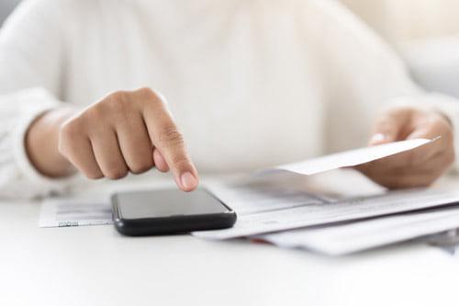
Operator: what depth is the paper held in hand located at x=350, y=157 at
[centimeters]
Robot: Roughly 56.0 cm.
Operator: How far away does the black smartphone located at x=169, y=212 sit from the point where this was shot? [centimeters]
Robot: Roughly 53.1 cm.
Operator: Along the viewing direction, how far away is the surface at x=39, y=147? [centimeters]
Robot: Roughly 67.8 cm.
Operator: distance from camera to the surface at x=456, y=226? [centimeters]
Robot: Roughly 48.9 cm.
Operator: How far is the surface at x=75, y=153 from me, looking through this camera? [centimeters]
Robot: Roughly 58.5 cm.
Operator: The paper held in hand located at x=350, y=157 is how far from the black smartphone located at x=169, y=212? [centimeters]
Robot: Roughly 12.8 cm.
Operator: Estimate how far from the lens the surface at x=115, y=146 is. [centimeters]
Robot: Roughly 57.8 cm.
